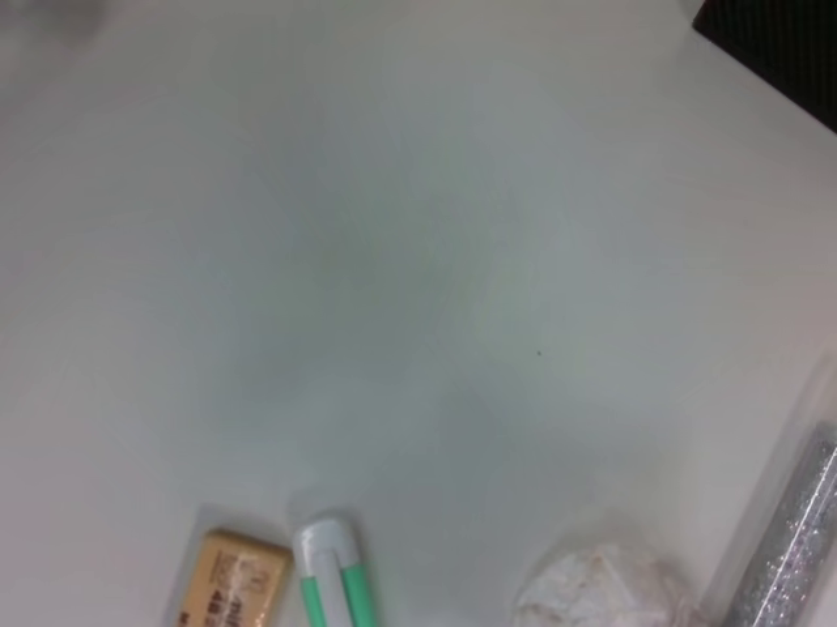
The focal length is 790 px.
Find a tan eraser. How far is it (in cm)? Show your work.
Position in the image: (234, 589)
Opposite edges: (191, 574), (276, 602)
Apparent size = sqrt((276 - 191)**2 + (602 - 574)**2) = 89 px
Real size ~ 2.2 cm
Depth = focal length * real size / apparent size = 790 * 2.2 / 89 = 19.5 cm
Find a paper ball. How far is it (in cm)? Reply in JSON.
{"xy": [602, 589], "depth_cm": 19.6}
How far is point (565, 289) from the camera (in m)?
0.212
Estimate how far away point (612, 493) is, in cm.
20.5
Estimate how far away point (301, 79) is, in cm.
22.3
